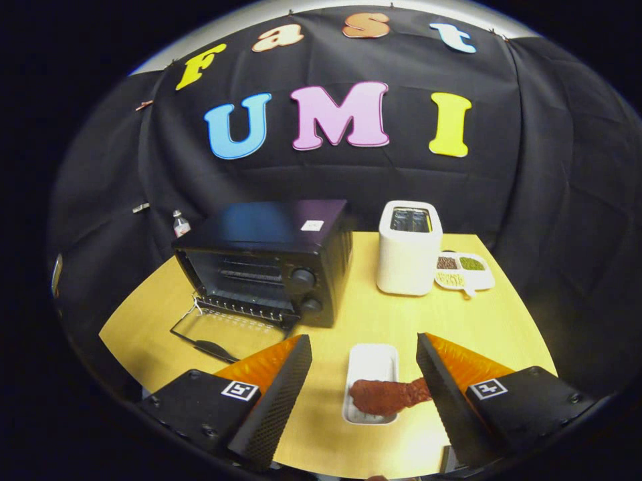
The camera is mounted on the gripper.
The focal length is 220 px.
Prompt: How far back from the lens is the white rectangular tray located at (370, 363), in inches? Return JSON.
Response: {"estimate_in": 10.5}

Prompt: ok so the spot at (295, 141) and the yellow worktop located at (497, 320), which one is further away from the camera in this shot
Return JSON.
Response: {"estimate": "spot at (295, 141)"}

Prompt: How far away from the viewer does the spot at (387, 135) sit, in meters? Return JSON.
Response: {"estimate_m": 0.663}

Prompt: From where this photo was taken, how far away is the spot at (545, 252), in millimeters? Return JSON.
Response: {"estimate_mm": 544}

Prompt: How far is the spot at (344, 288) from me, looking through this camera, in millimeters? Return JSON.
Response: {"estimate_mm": 433}

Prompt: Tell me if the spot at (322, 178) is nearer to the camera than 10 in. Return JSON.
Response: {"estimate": false}

